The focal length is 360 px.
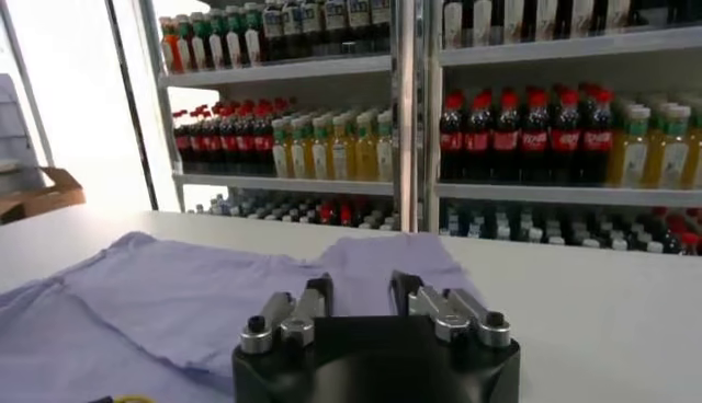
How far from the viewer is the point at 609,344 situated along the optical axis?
30.9cm

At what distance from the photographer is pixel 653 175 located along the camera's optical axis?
0.856m

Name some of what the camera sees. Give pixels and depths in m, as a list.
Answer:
- shirt (188, 297): 0.422 m

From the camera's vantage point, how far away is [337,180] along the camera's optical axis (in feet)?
3.792

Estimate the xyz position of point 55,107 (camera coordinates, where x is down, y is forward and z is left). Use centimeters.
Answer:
(-66.9, 245.3, 203.8)

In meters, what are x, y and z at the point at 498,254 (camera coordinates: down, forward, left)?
(0.063, 0.470, -0.186)

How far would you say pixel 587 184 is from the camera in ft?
3.017

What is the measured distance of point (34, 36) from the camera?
91.22 inches

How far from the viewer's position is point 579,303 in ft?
1.192

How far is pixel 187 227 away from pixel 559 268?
58.0 centimetres

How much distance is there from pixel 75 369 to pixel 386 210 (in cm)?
104.3

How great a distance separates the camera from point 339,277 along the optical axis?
0.439m

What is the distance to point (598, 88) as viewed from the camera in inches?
37.68

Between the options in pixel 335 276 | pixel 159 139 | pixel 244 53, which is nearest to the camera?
pixel 335 276

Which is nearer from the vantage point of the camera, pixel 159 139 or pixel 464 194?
pixel 464 194

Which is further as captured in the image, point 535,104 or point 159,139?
point 159,139

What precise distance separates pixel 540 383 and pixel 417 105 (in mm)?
747

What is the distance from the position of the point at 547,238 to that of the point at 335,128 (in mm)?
692
